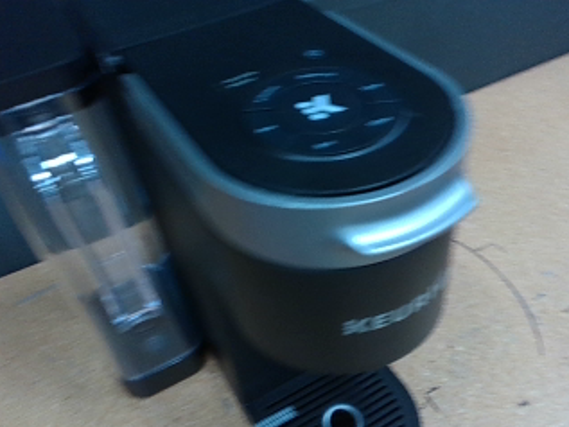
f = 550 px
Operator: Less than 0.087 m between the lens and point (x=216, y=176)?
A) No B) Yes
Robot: A
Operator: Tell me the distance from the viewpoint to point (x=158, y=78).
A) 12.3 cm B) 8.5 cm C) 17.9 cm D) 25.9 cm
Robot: D
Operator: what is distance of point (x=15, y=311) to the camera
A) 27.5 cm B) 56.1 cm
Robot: B
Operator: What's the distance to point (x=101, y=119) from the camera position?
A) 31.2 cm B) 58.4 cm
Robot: A
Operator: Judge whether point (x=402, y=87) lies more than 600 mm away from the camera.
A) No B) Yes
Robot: A
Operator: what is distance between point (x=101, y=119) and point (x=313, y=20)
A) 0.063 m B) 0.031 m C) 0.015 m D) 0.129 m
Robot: D
